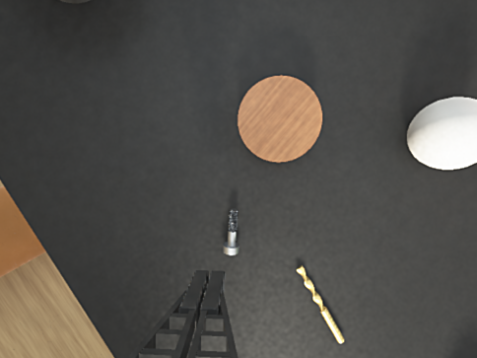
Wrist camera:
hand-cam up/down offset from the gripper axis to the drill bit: 4.4 cm down
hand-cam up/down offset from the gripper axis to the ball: 7.5 cm up
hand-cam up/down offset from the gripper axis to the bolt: 0.3 cm up
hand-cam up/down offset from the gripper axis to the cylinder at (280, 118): 8.5 cm up
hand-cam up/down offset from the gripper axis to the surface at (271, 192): 3.8 cm up
